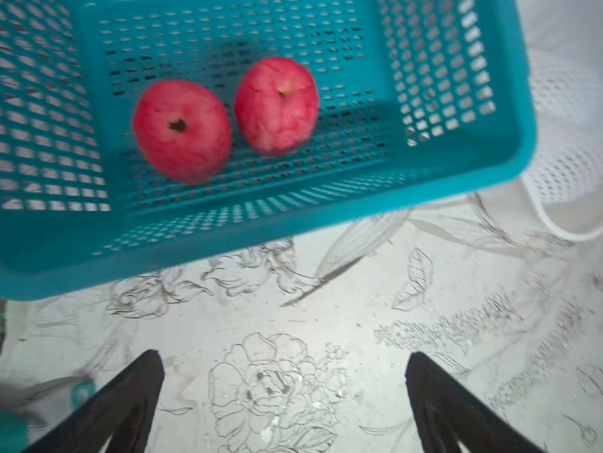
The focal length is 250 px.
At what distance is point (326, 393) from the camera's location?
0.26 meters

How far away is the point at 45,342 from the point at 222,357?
0.493 feet

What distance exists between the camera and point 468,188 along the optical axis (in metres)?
0.17

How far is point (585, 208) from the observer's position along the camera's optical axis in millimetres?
270

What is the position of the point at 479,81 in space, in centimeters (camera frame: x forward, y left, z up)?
(19.8, -13.4, 10.2)

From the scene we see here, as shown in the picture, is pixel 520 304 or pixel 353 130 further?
pixel 520 304

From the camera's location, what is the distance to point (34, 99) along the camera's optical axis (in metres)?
0.16

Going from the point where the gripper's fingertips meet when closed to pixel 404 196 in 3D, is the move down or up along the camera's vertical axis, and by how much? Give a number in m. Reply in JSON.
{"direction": "up", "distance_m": 0.066}

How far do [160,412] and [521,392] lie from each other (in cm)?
38.1

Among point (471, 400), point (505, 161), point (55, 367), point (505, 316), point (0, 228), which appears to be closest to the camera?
point (471, 400)

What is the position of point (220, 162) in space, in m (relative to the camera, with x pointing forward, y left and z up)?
(0.190, 0.063, 0.046)

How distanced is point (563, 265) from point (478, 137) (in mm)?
227

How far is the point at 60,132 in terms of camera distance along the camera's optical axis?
17.5 centimetres

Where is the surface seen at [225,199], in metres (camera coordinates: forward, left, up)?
(0.237, 0.074, 0.025)

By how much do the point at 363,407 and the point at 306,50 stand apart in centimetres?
34.4

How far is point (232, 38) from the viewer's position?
24.2 centimetres

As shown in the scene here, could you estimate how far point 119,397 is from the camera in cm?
7.0

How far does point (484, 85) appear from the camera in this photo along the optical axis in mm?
196

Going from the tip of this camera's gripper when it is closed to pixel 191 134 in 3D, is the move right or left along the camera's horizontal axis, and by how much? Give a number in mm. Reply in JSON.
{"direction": "left", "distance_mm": 70}

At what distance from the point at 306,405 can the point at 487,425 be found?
227 millimetres

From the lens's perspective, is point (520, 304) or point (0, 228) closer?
point (0, 228)

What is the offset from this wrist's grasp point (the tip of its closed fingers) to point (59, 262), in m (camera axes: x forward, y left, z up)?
(0.038, 0.130, 0.030)

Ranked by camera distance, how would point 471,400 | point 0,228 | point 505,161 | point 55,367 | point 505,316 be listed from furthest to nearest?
point 505,316
point 55,367
point 505,161
point 0,228
point 471,400

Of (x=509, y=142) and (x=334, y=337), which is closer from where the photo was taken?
(x=509, y=142)

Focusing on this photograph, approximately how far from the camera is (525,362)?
303mm

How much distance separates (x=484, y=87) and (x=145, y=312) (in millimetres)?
328

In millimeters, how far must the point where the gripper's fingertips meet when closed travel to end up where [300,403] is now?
193
